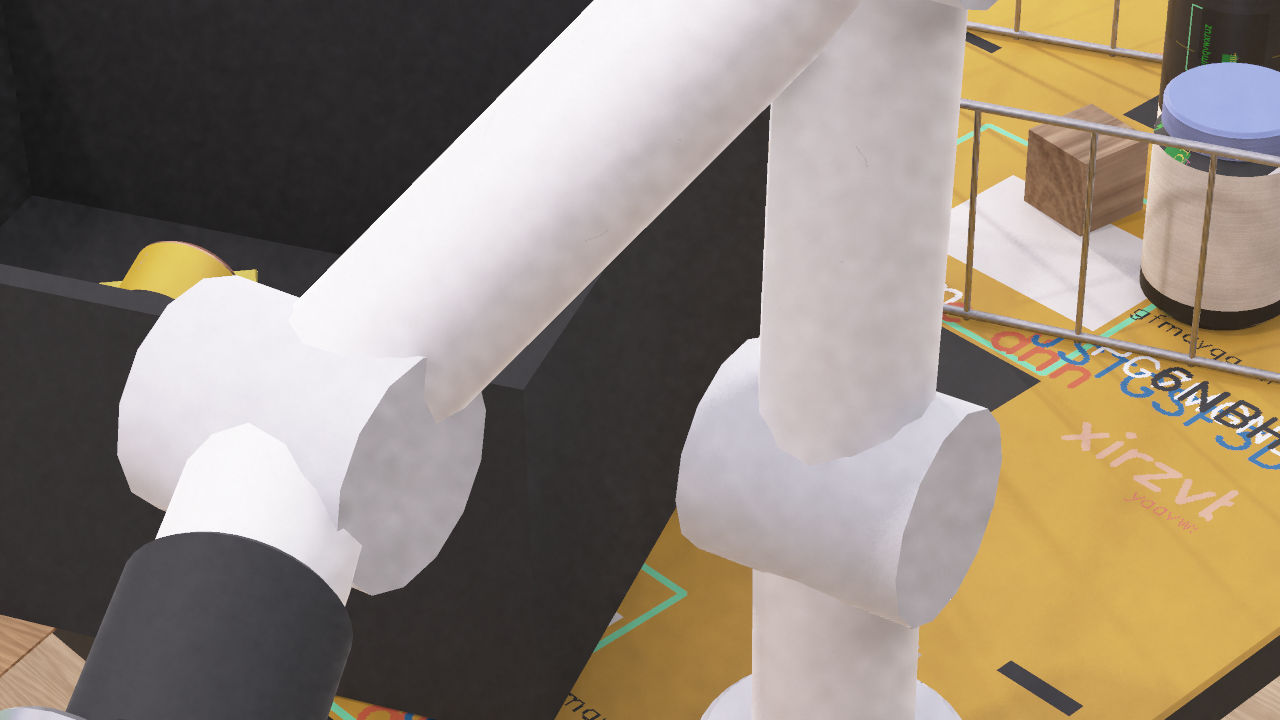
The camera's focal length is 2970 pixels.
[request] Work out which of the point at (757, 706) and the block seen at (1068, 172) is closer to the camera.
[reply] The point at (757, 706)
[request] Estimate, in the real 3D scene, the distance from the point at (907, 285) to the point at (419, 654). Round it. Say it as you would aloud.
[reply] One foot
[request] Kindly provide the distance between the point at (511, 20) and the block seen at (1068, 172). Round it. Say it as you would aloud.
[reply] One foot
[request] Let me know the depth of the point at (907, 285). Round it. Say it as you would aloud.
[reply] Three feet
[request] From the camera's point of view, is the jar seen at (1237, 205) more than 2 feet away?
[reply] Yes
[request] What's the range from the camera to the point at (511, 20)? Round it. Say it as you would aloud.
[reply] Four feet
